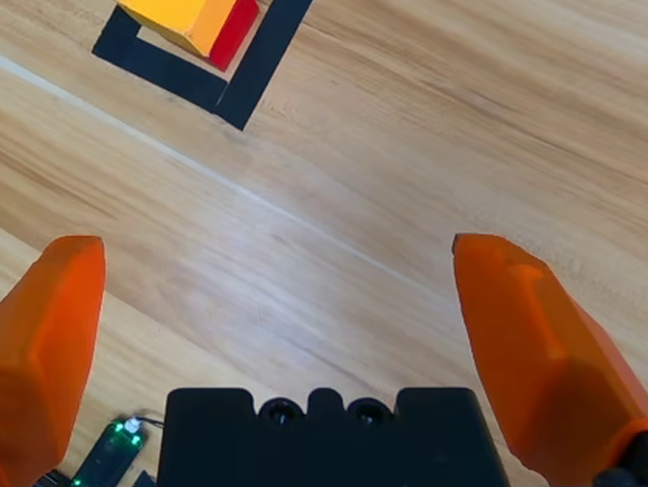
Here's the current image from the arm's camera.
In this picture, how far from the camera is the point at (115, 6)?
33.5 centimeters
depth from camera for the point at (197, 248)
34.0 centimeters
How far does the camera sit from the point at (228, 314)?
34.1 centimeters
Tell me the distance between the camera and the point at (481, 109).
32.7 centimeters
